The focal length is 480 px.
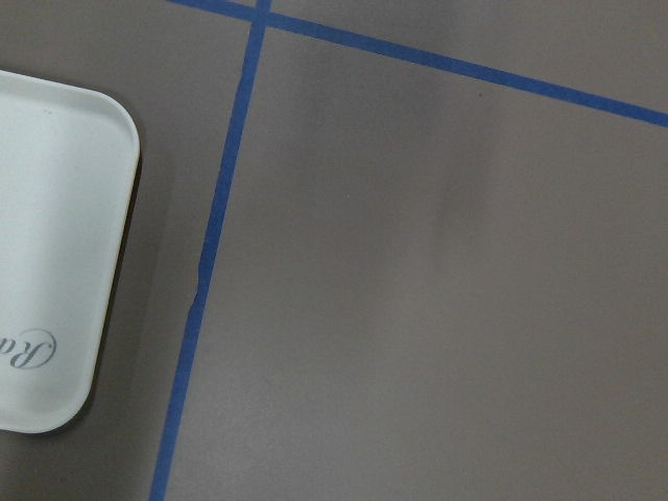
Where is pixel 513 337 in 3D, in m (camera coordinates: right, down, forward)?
(0.131, 0.065, 0.354)

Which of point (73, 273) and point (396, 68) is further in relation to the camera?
point (396, 68)

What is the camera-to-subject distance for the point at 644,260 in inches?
14.31

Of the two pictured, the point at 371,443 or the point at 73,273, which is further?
the point at 371,443

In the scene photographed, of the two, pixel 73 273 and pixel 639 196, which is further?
pixel 639 196

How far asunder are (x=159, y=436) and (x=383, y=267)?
0.194 metres

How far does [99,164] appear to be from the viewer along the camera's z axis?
12.63 inches

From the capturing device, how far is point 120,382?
32.6 cm

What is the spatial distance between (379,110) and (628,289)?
23.1cm

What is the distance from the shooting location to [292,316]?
33.8 centimetres

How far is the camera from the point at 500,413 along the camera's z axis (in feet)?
1.161

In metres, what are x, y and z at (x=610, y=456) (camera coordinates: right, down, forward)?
(0.208, 0.157, 0.362)

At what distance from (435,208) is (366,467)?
0.192 m

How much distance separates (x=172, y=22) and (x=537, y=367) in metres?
0.356

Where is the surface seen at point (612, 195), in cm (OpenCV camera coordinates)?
(20.8, -4.0, 36.0)

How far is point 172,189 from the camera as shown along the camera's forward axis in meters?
0.328

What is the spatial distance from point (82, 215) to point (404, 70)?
0.242m

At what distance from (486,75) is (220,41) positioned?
0.624 feet

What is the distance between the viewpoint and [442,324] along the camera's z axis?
34.9cm

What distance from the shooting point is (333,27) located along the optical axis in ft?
1.109

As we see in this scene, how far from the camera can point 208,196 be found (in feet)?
1.085
